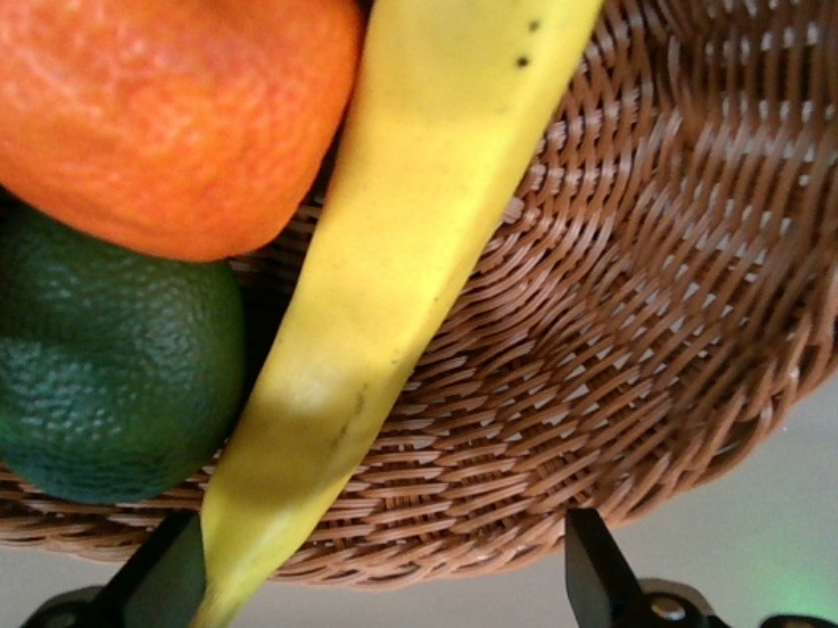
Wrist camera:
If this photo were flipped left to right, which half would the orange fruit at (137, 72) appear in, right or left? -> right
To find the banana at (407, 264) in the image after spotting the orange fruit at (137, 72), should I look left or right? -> right
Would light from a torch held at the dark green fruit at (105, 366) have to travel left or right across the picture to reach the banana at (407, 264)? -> right
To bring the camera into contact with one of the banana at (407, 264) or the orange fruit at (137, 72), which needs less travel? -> the orange fruit
